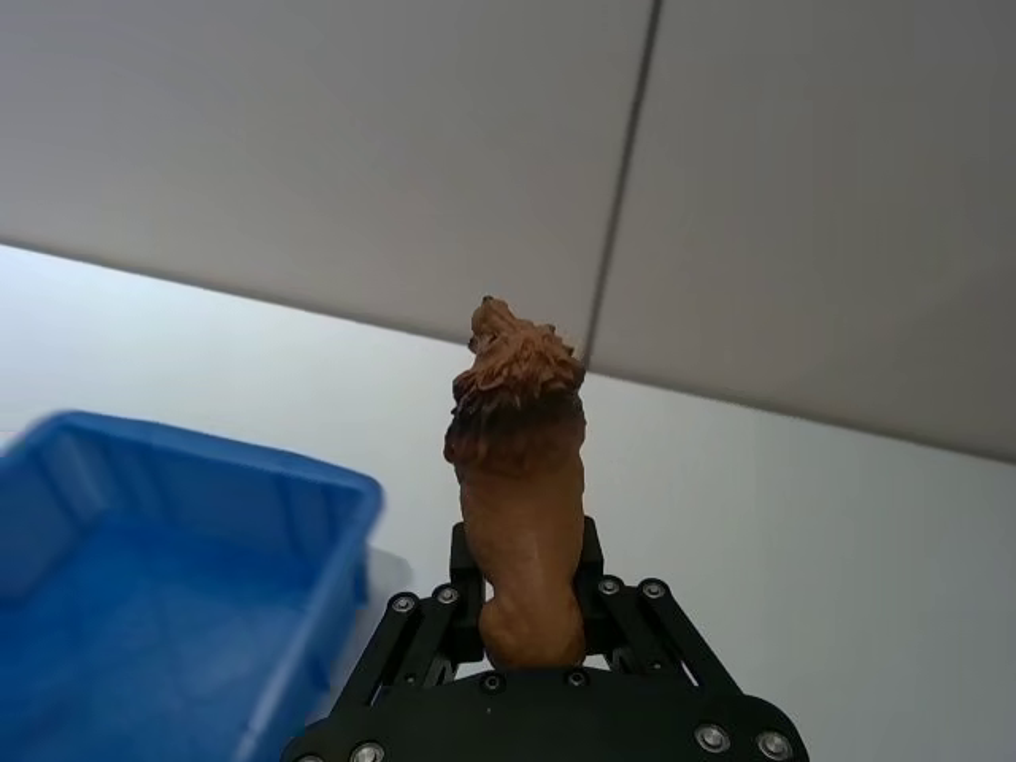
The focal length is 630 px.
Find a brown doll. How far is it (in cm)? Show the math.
Position in the image: (516, 432)
Edges: (459, 482), (583, 483)
Size in the image = sqrt((583 - 459)^2 + (483 - 482)^2) = 124 px
Physical size: about 2.9 cm
Distance = focal length * physical size / size in the image = 630 * 2.9 / 124 = 14.7 cm
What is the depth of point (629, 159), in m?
0.41
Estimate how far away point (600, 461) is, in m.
0.42
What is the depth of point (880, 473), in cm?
43.9
